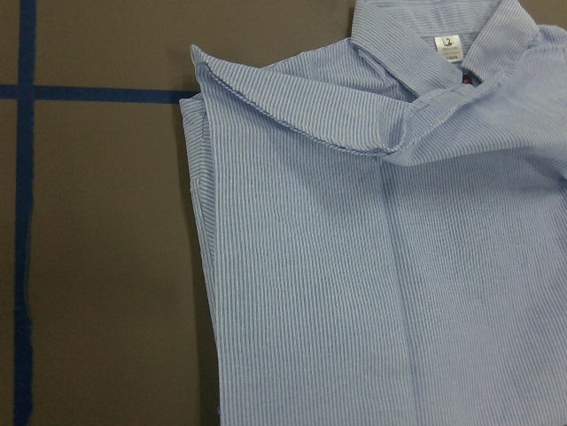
the spot at pixel 258,281 to the spot at pixel 195,86 dist (cm) = 14.4
the spot at pixel 258,281 camera range (cm) = 26.0
the spot at pixel 418,122 depth from viewpoint (cm) = 28.6
the spot at pixel 195,86 distance from viewpoint (cm) = 29.2
est. distance the spot at pixel 182,102 to the spot at pixel 111,122 (cm) = 4.8
the spot at pixel 111,122 z-depth (cm) = 27.1
the spot at pixel 244,365 distance from viewpoint (cm) = 25.1
